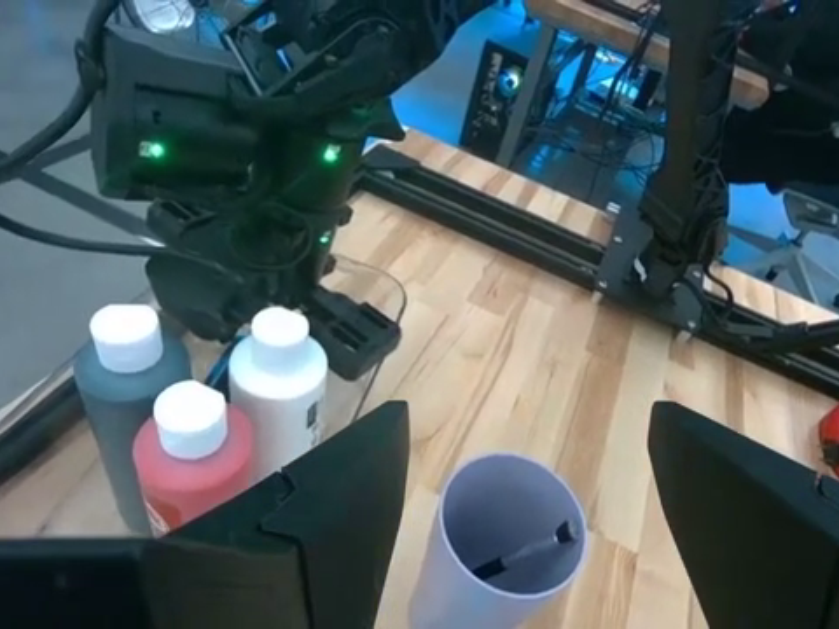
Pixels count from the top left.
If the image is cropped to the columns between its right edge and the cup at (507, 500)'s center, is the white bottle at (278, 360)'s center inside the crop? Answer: no
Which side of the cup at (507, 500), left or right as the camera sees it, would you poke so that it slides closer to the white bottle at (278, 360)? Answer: right
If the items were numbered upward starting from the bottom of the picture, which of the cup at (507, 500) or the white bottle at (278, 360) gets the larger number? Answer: the white bottle
